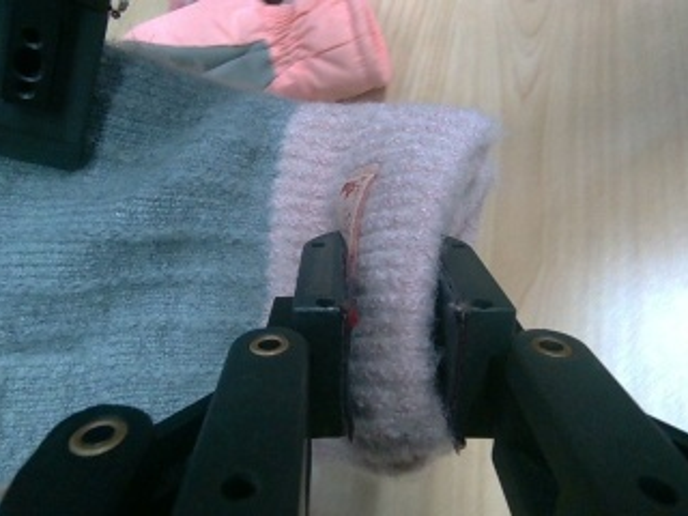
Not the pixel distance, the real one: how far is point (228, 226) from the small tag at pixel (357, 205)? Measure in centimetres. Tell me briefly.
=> Approximately 4.1cm.
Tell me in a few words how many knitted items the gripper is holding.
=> Just one
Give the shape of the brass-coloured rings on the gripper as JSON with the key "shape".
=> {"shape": "round"}
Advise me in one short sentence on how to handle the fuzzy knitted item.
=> Grip it gently and avoid snagging or stretching the knit.
